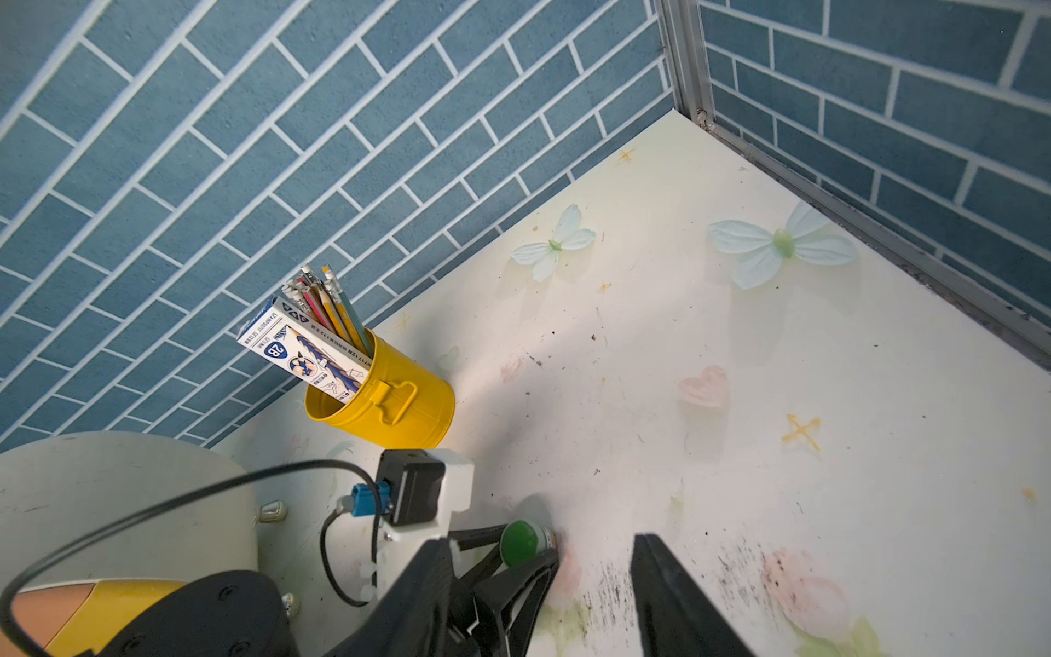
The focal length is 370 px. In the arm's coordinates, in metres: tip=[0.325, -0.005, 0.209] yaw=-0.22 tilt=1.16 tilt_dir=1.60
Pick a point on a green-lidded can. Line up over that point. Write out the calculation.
Green-lidded can: pixel (527, 537)
Where the gripper would land: (688, 599)
Error right in the image ≈ -0.094 m
Error up in the image ≈ 0.034 m
Image right, in the arm's axes = (cos(yaw), sin(yaw)) = (cos(-0.22), sin(-0.22)) = (0.976, -0.218)
Image up, in the arm's axes = (-sin(yaw), cos(yaw)) = (0.218, 0.976)
Move = error right * image right + error up * image up = -0.094 * (0.976, -0.218) + 0.034 * (0.218, 0.976) = (-0.084, 0.054) m
New position = tip + move = (0.325, -0.005) + (-0.084, 0.054) = (0.241, 0.049) m
Length of the move = sqrt((-0.084)^2 + 0.054^2) = 0.100 m
Lined up already (within 0.02 m)? 0.100 >= 0.02, so no
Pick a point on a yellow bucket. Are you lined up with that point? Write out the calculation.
Yellow bucket: pixel (403, 404)
Where the gripper would land: (688, 599)
Error right in the image ≈ -0.220 m
Error up in the image ≈ 0.151 m
Image right, in the arm's axes = (cos(yaw), sin(yaw)) = (cos(-0.22), sin(-0.22)) = (0.976, -0.218)
Image up, in the arm's axes = (-sin(yaw), cos(yaw)) = (0.218, 0.976)
Move = error right * image right + error up * image up = -0.220 * (0.976, -0.218) + 0.151 * (0.218, 0.976) = (-0.182, 0.195) m
New position = tip + move = (0.325, -0.005) + (-0.182, 0.195) = (0.143, 0.190) m
Length of the move = sqrt((-0.182)^2 + 0.195^2) = 0.267 m
Lined up (within 0.02 m)? 0.267 >= 0.02, so no
